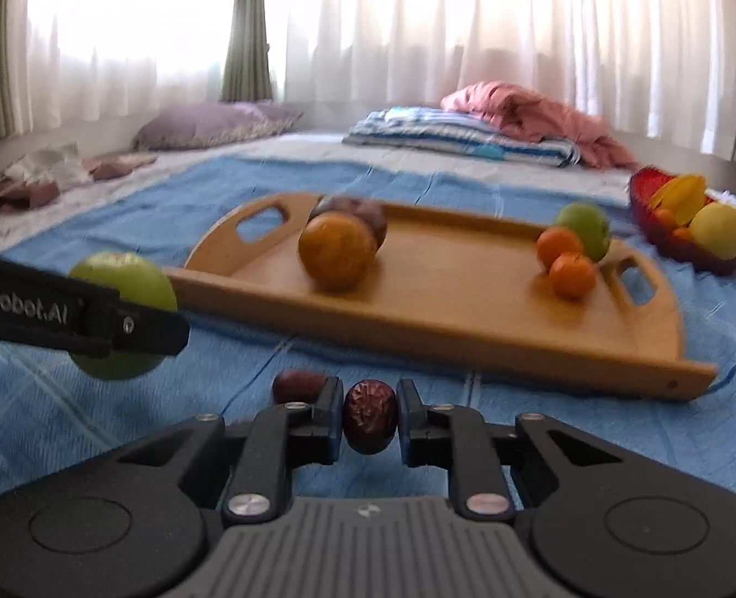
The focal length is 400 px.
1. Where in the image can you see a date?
(369,415)
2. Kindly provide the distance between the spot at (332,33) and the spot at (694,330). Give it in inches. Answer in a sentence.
It comes to 71.6 inches.
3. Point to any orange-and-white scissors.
The camera can't see the orange-and-white scissors from here.
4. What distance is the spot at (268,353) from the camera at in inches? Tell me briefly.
Roughly 9.0 inches.
